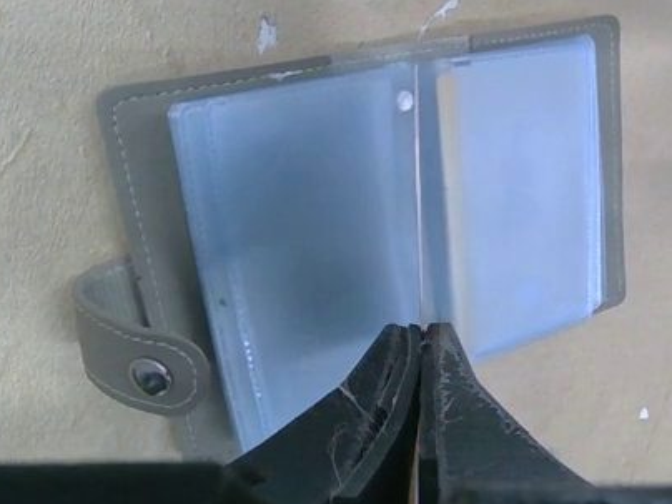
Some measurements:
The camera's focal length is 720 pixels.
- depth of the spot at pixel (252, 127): 0.180 meters.
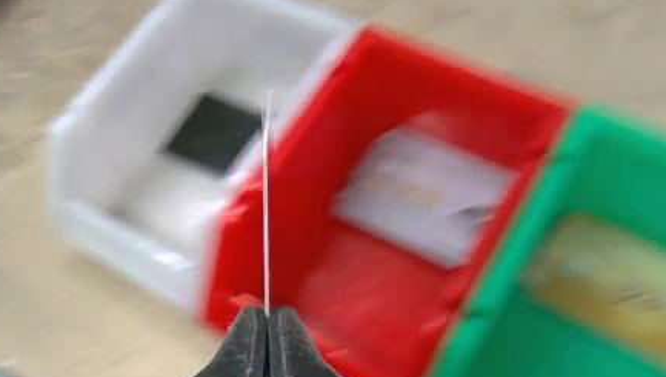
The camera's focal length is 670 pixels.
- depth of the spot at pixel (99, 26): 0.505 meters.
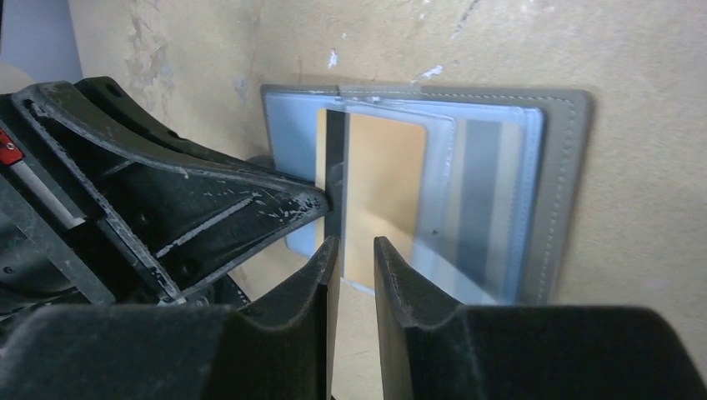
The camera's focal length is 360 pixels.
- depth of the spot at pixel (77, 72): 0.483 meters.
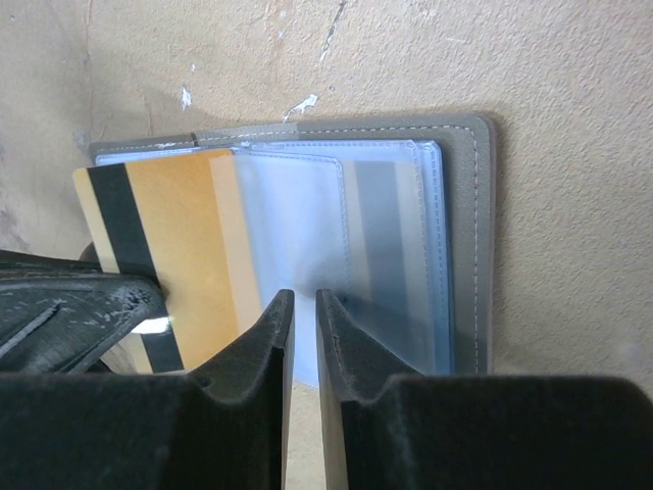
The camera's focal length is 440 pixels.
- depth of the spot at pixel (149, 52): 0.161 meters.
